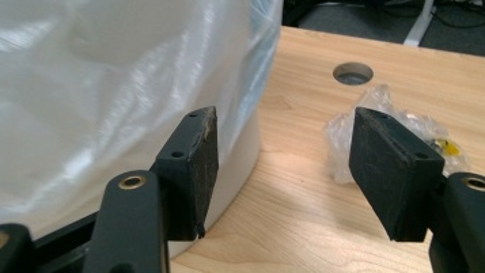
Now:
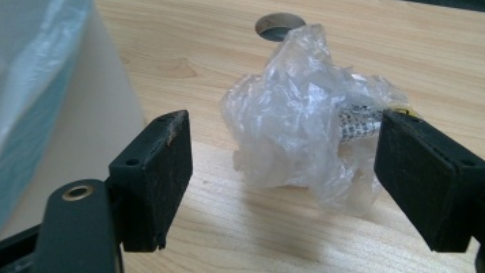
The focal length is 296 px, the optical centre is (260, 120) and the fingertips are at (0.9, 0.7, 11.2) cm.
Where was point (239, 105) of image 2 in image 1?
[336, 132]
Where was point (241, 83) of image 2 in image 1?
[335, 119]
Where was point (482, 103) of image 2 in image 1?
out of view
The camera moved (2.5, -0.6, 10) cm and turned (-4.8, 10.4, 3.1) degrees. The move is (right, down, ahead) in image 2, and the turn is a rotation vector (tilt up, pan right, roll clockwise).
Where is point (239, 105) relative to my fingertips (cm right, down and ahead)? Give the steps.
Match in image 1: (336, 132)
Lens distortion: small
Corrected for the turn = (336, 132) rotated by (4.8, -10.4, -3.1) degrees = (281, 105)
Disparity in x = 281 - 239 = 42 px
Pixels from centre = 281 - 260 = 21 px
Depth = (focal length * move right - pixels from centre * move ahead) / disparity = (296 * 2.5 - 21 * 10) / 42 = (740 - 210) / 42 = 530 / 42 = 12.6 cm
Right of the camera = (x - centre x) * depth / focal length = (239 - 260) * 12.6 / 296 = -0.9 cm
Down from the camera = (y - centre y) * depth / focal length = (105 - 120) * 12.6 / 296 = -0.6 cm
From the fingertips = (right, down, depth) - fingertips = (-0.9, -0.6, 12.6) - (0.9, 0.7, 11.2) = (-1.8, -1.3, 1.4) cm
Would closing now pinch that exact spot? no
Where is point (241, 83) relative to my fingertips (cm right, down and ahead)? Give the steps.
Match in image 1: (335, 119)
Lens distortion: small
Corrected for the turn = (335, 119) rotated by (4.8, -10.4, -3.1) degrees = (279, 92)
Disparity in x = 279 - 241 = 38 px
Pixels from centre = 279 - 260 = 19 px
Depth = (focal length * move right - pixels from centre * move ahead) / disparity = (296 * 2.5 - 19 * 10) / 38 = (740 - 190) / 38 = 550 / 38 = 14.5 cm
Right of the camera = (x - centre x) * depth / focal length = (241 - 260) * 14.5 / 296 = -0.9 cm
Down from the camera = (y - centre y) * depth / focal length = (83 - 120) * 14.5 / 296 = -1.8 cm
From the fingertips = (right, down, depth) - fingertips = (-0.9, -1.8, 14.5) - (0.9, 0.7, 11.2) = (-1.8, -2.5, 3.3) cm
Would closing now pinch that exact spot? no
